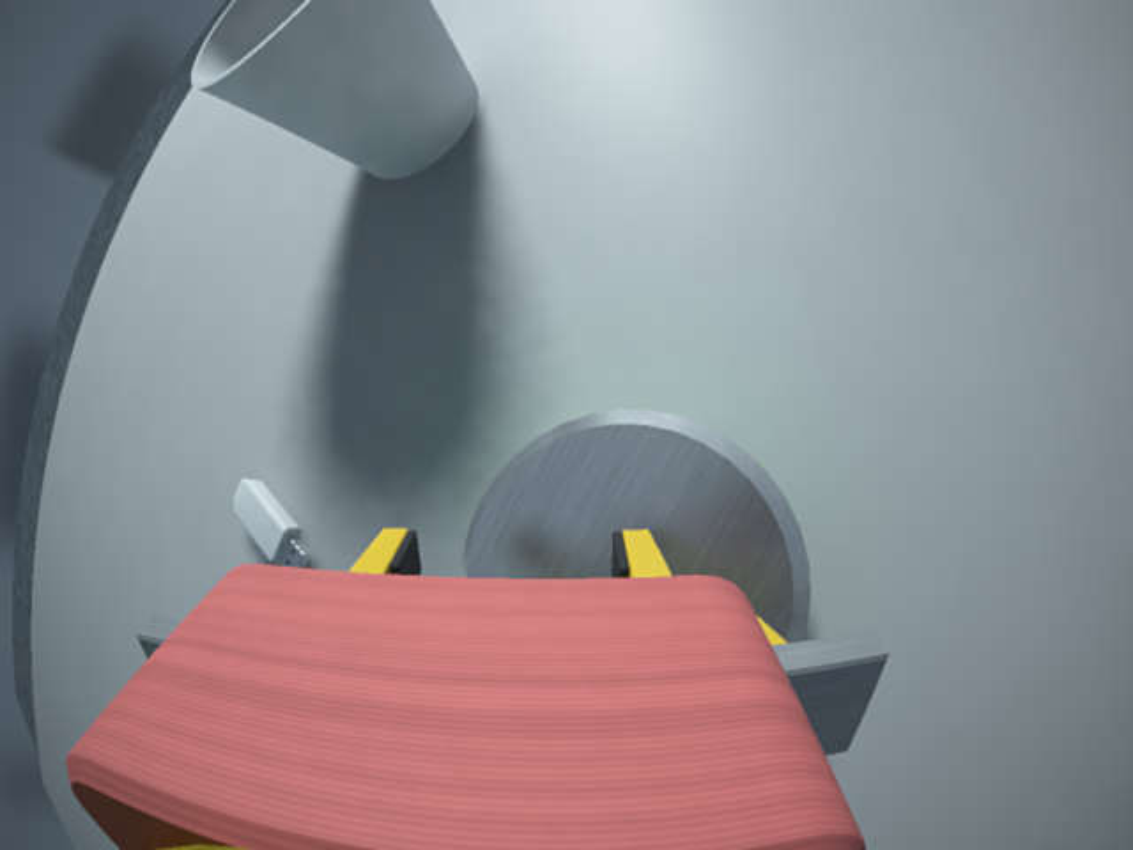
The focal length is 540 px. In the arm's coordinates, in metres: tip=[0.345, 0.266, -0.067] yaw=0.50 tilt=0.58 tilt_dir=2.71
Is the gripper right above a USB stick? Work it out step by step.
USB stick: at (269, 525)
Going straight down, the gripper lands at: (549, 547)
Error right in the picture ≈ -0.133 m
Error up in the picture ≈ 0.000 m
Picture right, in the arm's axes = (cos(yaw), sin(yaw)) = (cos(0.50), sin(0.50)) = (0.878, 0.479)
Picture up, in the arm's axes = (-sin(yaw), cos(yaw)) = (-0.479, 0.878)
Move = error right × picture right + error up × picture up = -0.133 × (0.878, 0.479) + 0.000 × (-0.479, 0.878) = (-0.117, -0.064) m
New position = tip + move = (0.345, 0.266) + (-0.117, -0.064) = (0.228, 0.202) m
Distance to move = √((-0.117)² + (-0.064)²) = 0.133 m
Lined up (within 0.02 m)? 0.133 ≥ 0.02, so no
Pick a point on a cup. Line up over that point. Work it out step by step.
Cup: at (344, 77)
Going straight down, the gripper lands at: (549, 547)
Error right in the picture ≈ -0.062 m
Error up in the picture ≈ 0.143 m
Picture right, in the arm's axes = (cos(yaw), sin(yaw)) = (cos(0.50), sin(0.50)) = (0.878, 0.479)
Picture up, in the arm's axes = (-sin(yaw), cos(yaw)) = (-0.479, 0.878)
Move = error right × picture right + error up × picture up = -0.062 × (0.878, 0.479) + 0.143 × (-0.479, 0.878) = (-0.123, 0.096) m
New position = tip + move = (0.345, 0.266) + (-0.123, 0.096) = (0.222, 0.362) m
Distance to move = √((-0.123)² + 0.096²) = 0.156 m
Lined up before the move (within 0.02 m)? 0.156 ≥ 0.02, so no
